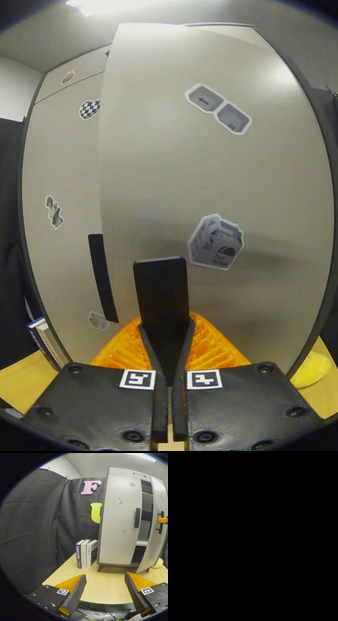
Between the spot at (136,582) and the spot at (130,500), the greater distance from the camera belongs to the spot at (130,500).
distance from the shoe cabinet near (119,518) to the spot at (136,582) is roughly 18.4 inches
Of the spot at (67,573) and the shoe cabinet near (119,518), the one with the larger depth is the spot at (67,573).
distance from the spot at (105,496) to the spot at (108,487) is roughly 3.6 inches
